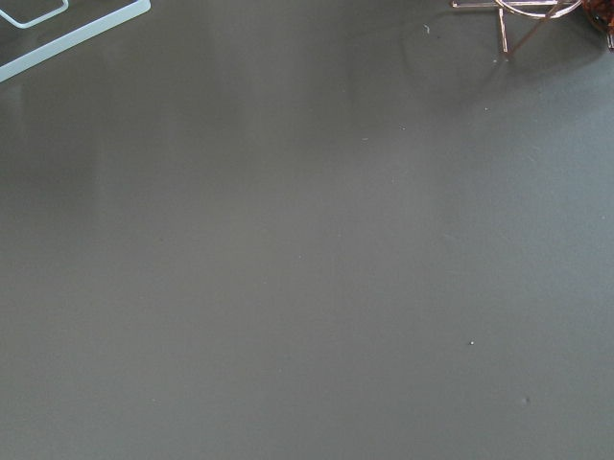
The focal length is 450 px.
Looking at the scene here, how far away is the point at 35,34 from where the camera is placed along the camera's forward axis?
0.36 meters

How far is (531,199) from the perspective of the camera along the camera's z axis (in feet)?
1.16

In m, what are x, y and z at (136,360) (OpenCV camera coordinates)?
(-0.130, 0.097, 0.339)

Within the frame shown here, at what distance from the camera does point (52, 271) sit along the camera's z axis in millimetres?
343

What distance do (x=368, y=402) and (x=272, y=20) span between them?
1.022 ft

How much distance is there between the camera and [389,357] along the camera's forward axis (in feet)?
1.11

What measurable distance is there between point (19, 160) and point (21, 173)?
11 mm

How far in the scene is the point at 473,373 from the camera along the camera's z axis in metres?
0.34

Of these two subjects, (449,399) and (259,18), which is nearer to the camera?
(449,399)

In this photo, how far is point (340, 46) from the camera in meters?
0.36

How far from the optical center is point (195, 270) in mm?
345

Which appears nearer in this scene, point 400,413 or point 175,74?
point 400,413

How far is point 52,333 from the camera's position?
33.9cm

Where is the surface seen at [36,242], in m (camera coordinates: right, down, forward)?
(-0.209, 0.008, 0.345)

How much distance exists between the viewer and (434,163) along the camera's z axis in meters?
0.35

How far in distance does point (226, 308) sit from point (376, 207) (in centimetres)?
14.0

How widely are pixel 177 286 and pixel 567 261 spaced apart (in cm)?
30.5

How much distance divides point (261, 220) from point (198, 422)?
0.16m

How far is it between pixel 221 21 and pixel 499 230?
27.9 cm

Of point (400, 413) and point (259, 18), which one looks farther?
point (259, 18)

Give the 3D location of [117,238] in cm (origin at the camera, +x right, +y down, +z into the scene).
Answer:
(-14.7, 0.4, 34.6)
